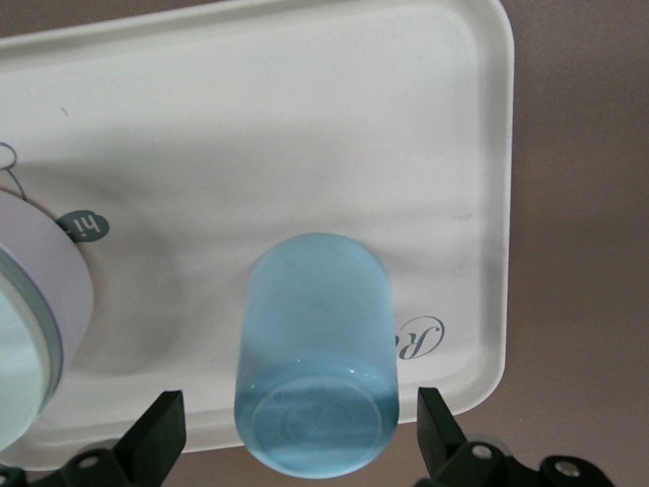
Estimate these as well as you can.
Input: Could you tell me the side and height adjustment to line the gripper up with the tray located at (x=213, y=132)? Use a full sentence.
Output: Lining up the fingers on the tray means moving them 3.9 cm left and 11.2 cm up.
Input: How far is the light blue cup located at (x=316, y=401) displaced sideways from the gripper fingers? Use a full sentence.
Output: To line the gripper up with the light blue cup, it needs to move 0.7 cm right.
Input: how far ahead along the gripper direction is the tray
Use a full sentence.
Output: The forward offset of the tray from the gripper's fingertips along the gripper's pointing direction is 1.6 cm.
